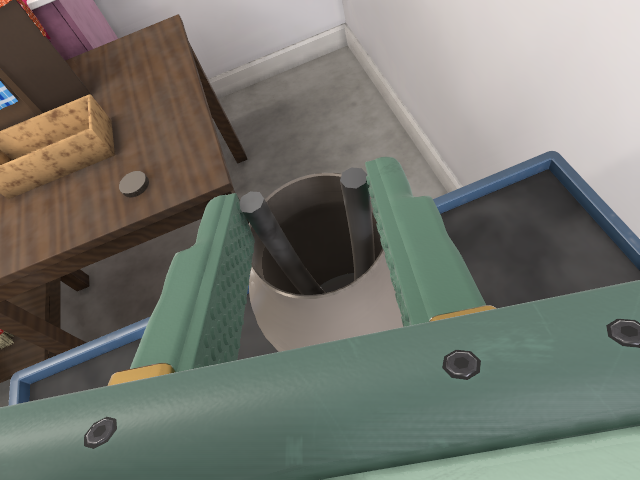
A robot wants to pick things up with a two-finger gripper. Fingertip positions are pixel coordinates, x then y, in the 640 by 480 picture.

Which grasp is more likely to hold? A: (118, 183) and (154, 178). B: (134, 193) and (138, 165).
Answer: A

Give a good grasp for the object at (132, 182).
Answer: [[118, 197], [151, 173]]

